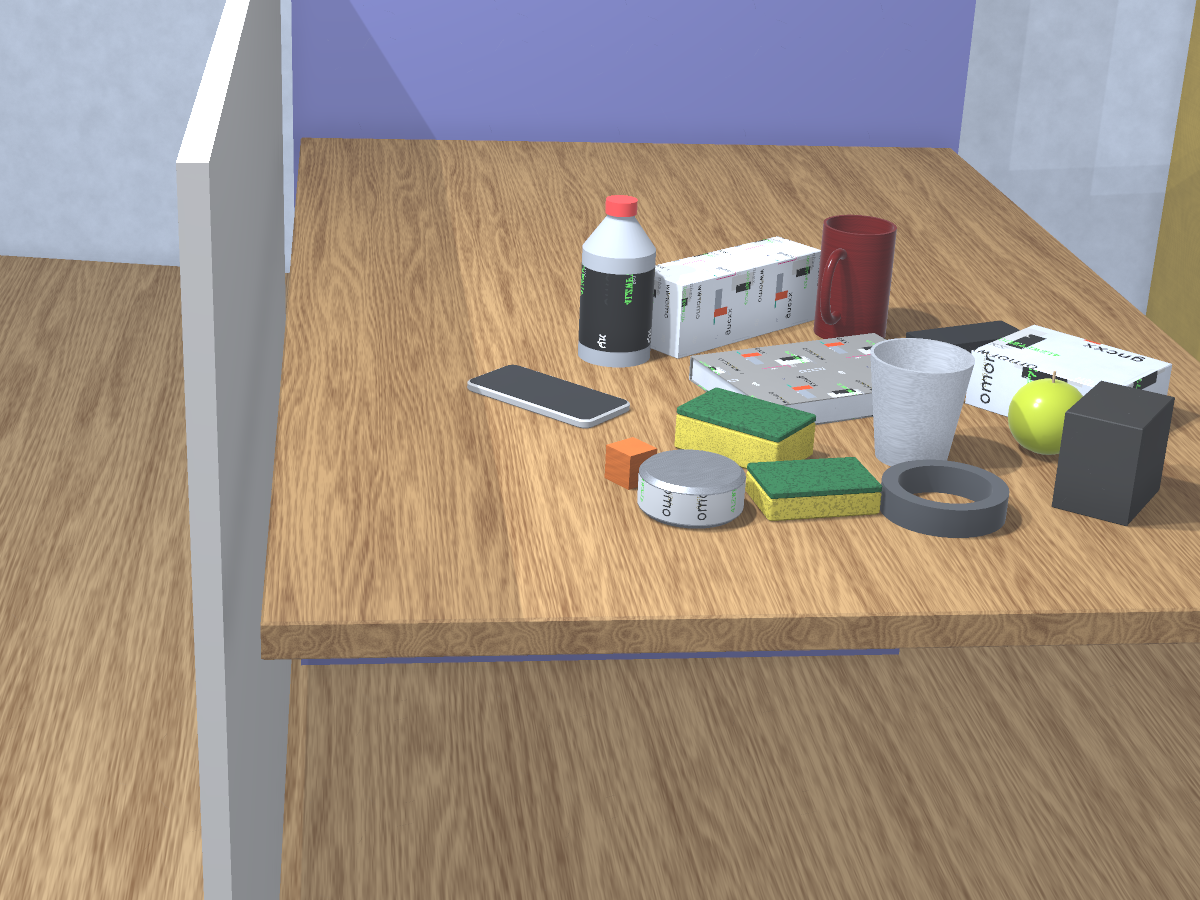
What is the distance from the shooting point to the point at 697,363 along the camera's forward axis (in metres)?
1.823

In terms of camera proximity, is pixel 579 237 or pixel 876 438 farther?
pixel 579 237

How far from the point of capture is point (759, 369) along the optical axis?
1.803 metres

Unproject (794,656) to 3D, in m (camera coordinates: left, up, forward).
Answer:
(-0.302, -0.321, 3.042)

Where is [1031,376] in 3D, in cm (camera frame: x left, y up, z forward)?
(-38.8, 6.6, 175.7)

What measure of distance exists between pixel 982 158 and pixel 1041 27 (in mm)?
320

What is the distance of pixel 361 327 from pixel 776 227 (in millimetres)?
618

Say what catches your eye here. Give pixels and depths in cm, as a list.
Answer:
- box [733, 295]: 191.7 cm

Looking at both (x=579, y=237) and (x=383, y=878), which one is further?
(x=383, y=878)

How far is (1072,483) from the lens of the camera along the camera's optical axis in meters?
1.584

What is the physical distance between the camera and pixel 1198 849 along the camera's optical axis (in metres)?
2.596

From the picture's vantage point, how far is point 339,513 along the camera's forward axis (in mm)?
1526

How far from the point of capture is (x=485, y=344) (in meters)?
1.904

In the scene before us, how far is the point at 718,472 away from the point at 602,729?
1.325 meters

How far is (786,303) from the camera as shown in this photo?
197.8 cm

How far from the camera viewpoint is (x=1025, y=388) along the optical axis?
169.3cm

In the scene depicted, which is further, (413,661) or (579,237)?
(413,661)

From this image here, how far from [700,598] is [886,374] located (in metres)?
0.318
